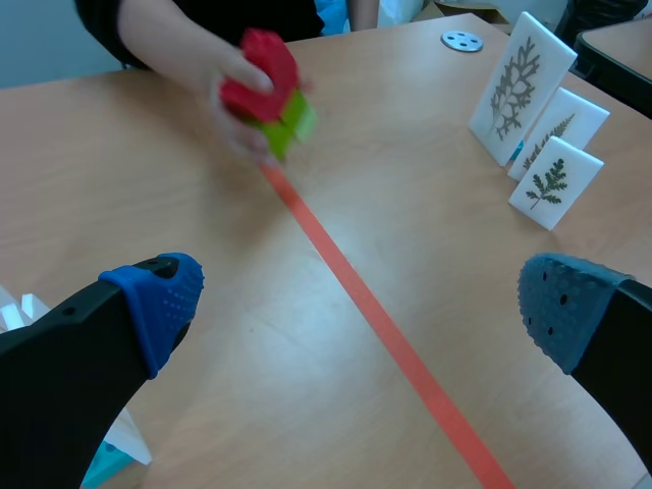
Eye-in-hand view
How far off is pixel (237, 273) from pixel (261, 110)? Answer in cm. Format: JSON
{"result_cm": 14.1}
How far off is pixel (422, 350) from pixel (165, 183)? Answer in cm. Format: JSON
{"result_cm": 30.3}
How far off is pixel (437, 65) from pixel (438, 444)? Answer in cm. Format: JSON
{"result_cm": 54.6}
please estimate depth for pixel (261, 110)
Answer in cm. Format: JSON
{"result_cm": 31.8}
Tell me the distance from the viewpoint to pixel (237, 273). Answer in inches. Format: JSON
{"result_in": 14.2}
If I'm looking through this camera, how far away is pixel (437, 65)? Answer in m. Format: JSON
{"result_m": 0.616}
